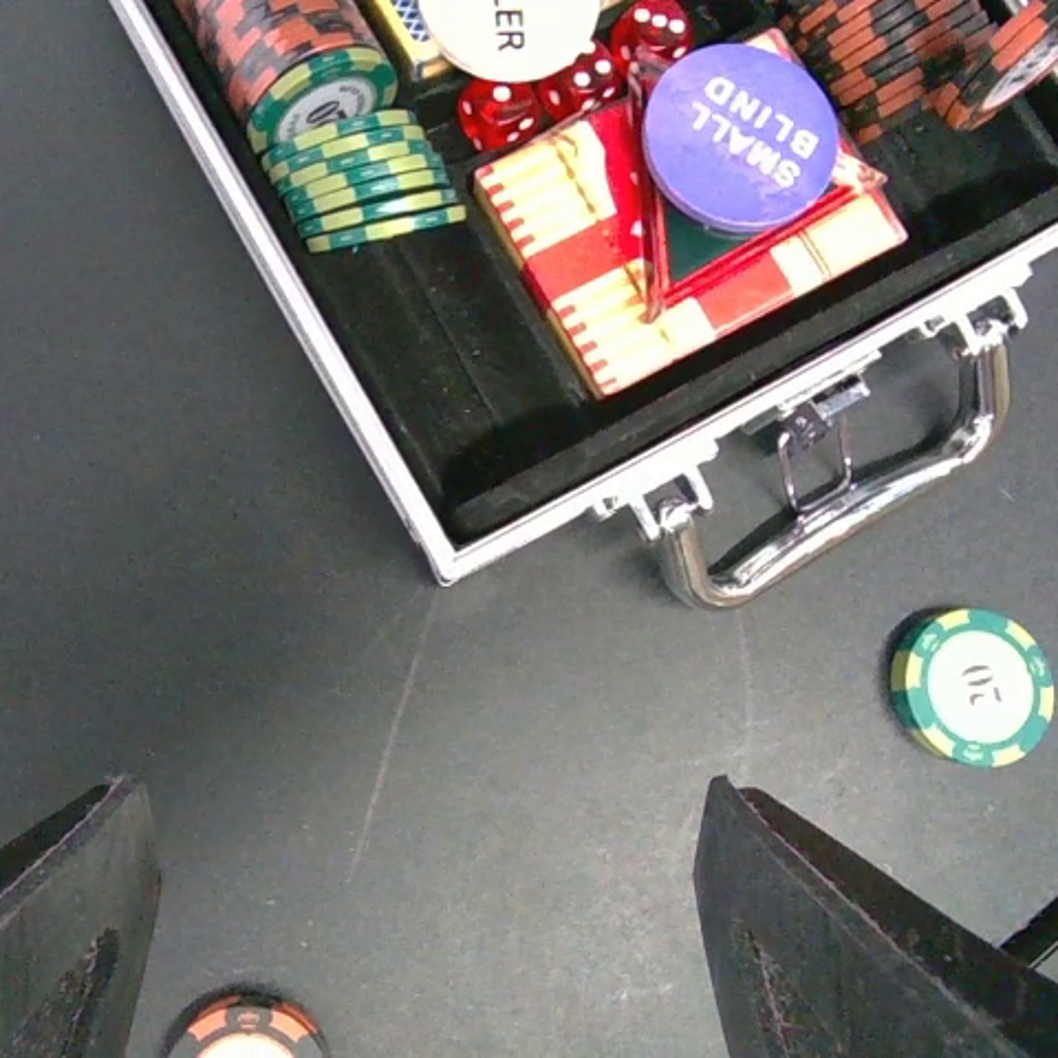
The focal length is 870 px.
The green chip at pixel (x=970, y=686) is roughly 4.2cm across.
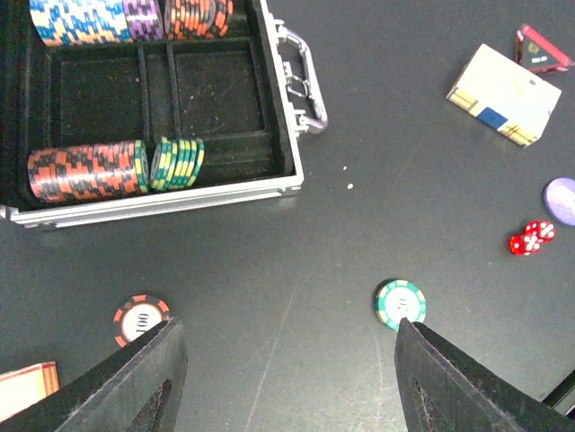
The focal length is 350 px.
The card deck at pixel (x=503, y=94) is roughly 9.3cm across.
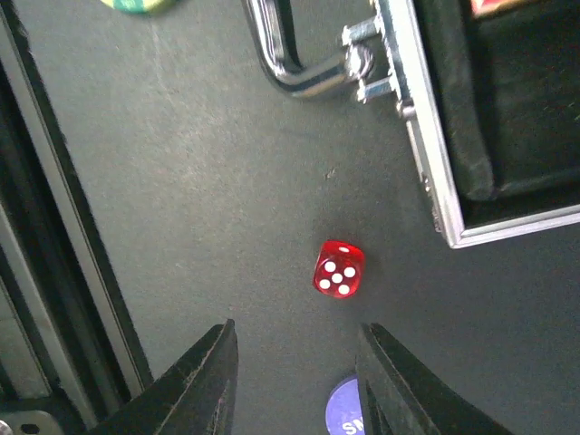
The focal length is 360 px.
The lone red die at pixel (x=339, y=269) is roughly 1.6cm across.
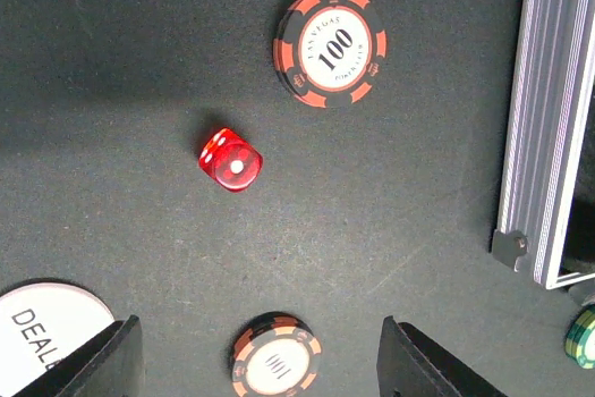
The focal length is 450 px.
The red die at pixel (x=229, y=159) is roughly 2.1cm across.
